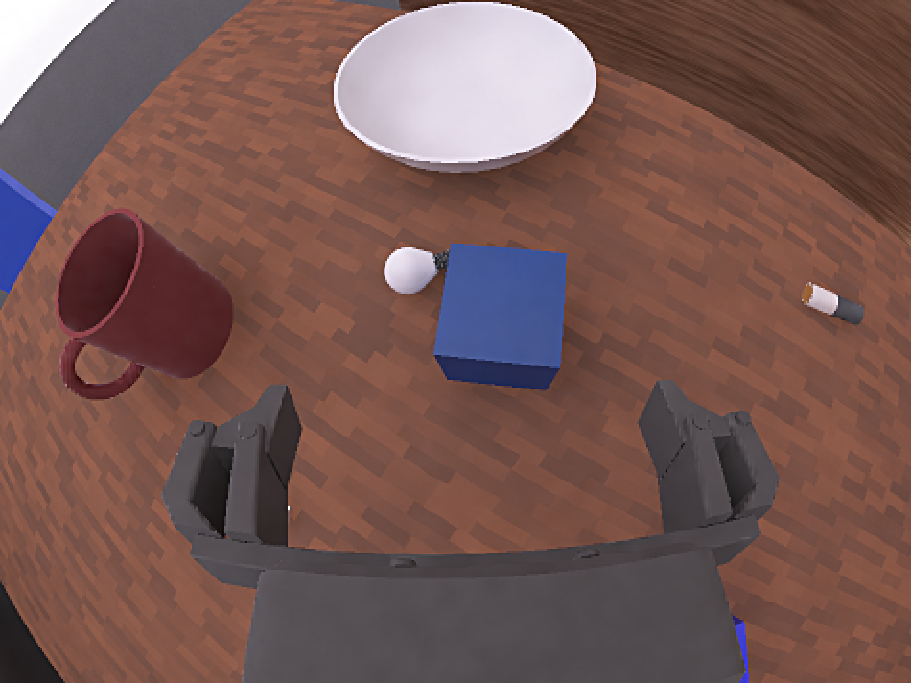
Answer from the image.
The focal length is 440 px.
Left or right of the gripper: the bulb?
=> left
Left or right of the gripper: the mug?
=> left
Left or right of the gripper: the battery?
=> right
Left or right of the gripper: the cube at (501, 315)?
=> right
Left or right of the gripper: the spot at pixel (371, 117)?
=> left
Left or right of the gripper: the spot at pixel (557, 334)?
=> right
